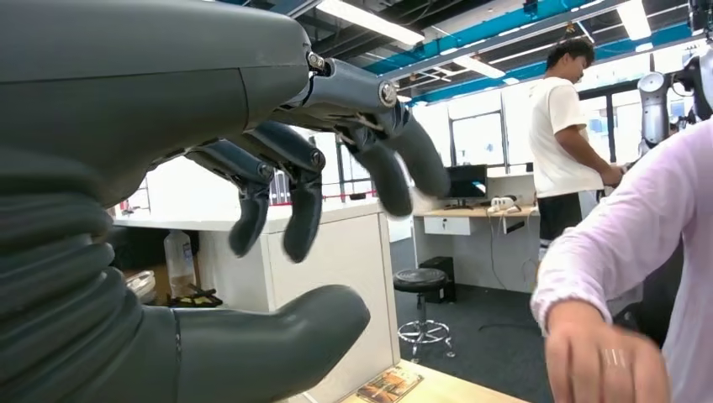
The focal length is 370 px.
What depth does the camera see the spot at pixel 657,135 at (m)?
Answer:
Maybe 1.51 m.
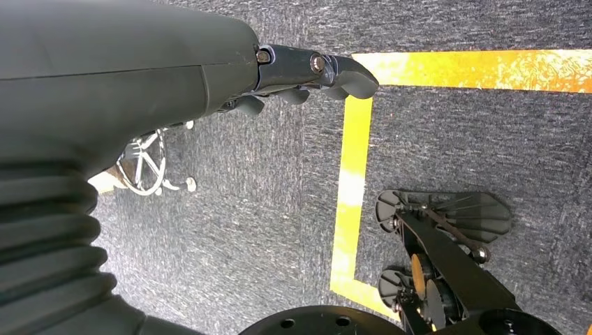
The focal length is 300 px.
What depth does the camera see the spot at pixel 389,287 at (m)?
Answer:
Maybe 0.59 m.
